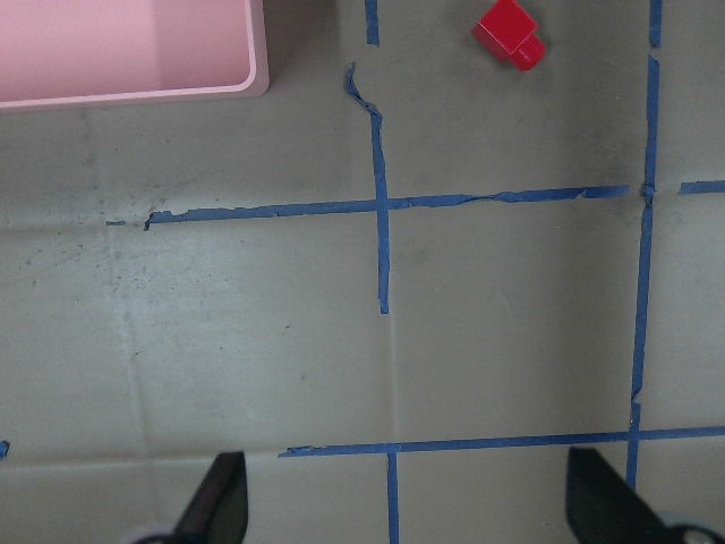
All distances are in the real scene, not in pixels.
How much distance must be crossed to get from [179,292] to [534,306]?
330mm

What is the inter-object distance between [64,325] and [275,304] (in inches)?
7.97

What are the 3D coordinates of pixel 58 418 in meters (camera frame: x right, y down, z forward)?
(-0.302, 0.144, 0.516)

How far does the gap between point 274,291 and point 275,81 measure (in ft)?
0.610

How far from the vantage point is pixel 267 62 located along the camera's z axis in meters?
0.437

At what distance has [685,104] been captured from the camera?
17.83 inches

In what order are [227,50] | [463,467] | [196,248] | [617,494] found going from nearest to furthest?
[617,494], [227,50], [196,248], [463,467]

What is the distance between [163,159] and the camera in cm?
46.4

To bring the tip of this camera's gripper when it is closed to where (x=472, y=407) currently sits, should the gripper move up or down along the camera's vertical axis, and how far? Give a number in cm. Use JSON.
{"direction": "down", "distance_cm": 7.4}

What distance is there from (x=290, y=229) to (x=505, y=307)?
0.212 meters

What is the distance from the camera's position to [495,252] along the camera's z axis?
480mm

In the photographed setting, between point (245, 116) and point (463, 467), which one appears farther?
point (463, 467)

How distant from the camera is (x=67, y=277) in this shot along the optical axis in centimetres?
48.7

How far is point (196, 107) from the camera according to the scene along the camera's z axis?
17.92 inches

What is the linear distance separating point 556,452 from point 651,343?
14.0 cm

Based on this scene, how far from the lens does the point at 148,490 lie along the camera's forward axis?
0.532 meters

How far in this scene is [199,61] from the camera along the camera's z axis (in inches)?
17.53

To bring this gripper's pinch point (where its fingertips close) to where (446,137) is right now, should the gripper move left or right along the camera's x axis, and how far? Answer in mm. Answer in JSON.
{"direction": "right", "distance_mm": 60}

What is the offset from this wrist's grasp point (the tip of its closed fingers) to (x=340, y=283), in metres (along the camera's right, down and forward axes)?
(-0.034, -0.047, 0.327)

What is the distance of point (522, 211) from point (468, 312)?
0.342 feet

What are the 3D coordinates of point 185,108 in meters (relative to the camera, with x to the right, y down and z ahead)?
(-0.155, -0.142, 0.455)

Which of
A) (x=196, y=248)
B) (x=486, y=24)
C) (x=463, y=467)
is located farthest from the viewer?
(x=463, y=467)

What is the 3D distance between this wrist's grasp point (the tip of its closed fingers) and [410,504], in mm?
415

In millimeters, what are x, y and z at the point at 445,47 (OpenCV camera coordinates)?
(68, -190, 444)

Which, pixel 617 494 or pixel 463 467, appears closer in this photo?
pixel 617 494

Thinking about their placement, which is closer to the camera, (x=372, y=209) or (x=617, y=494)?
(x=617, y=494)

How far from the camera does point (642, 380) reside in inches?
19.87
